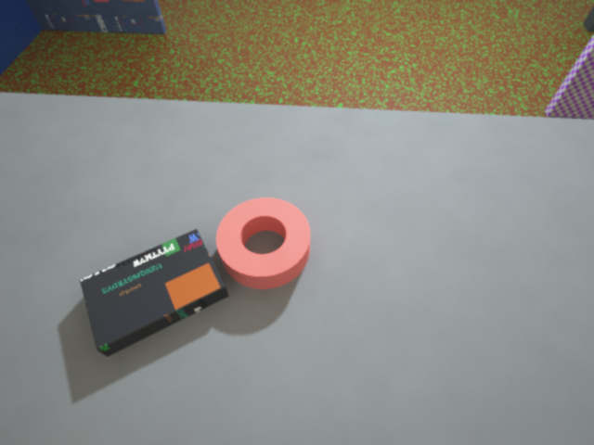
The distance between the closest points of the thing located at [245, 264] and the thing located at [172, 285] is 0.2 inches.
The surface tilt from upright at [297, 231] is 90 degrees.
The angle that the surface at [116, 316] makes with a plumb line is 90 degrees.
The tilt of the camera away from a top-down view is 35 degrees.
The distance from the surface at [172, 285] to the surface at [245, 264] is 1.9 inches.
